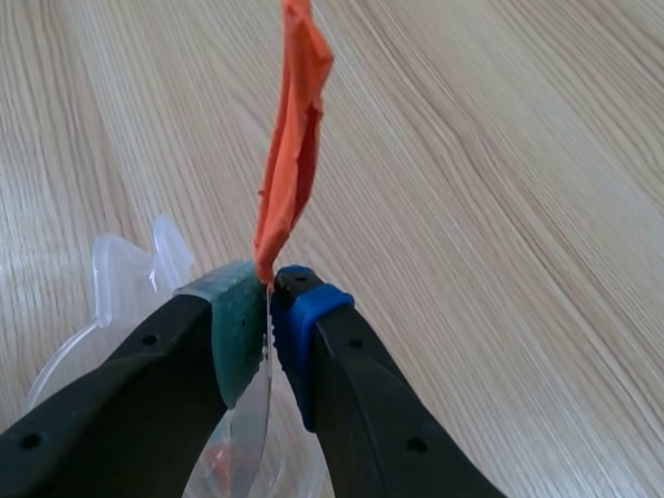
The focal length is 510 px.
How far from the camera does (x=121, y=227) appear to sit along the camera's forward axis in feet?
0.926

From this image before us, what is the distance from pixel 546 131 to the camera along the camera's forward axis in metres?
0.296

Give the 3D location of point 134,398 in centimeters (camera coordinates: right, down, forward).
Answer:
(-3.0, 2.2, 7.4)

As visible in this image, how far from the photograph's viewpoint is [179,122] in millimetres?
312

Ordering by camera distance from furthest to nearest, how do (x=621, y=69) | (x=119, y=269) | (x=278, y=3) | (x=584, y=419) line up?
(x=278, y=3)
(x=621, y=69)
(x=119, y=269)
(x=584, y=419)

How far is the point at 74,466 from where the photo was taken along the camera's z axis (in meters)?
0.060

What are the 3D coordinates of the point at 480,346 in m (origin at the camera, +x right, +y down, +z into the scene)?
(0.072, 0.047, 0.245)

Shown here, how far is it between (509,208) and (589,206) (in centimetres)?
4.2

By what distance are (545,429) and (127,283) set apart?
218mm

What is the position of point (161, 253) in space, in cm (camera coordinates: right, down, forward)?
(-9.3, 0.3, 27.3)

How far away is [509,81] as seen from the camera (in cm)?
31.2

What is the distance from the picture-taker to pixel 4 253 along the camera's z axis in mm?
278

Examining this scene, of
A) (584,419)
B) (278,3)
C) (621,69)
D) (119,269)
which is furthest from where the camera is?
(278,3)

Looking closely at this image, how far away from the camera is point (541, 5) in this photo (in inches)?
13.29

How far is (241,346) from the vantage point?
0.114 m

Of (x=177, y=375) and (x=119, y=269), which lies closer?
(x=177, y=375)

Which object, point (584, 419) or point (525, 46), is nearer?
point (584, 419)

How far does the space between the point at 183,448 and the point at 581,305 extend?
0.221 metres

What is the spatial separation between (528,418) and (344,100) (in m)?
0.204

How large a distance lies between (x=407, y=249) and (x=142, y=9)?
255 millimetres

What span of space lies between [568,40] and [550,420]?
234mm

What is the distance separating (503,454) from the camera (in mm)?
224

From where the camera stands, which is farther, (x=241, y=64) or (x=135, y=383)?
(x=241, y=64)
